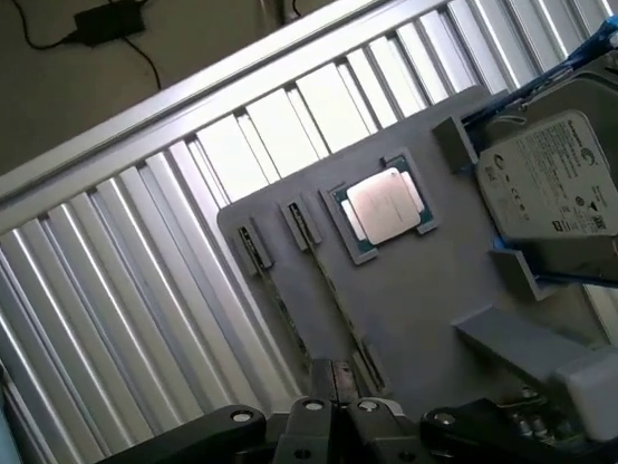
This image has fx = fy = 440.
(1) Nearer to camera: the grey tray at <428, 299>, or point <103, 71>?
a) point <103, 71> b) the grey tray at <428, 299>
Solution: b
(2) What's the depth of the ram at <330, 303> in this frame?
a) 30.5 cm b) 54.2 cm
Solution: a
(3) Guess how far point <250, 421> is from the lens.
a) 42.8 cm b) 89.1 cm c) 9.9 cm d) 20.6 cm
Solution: c
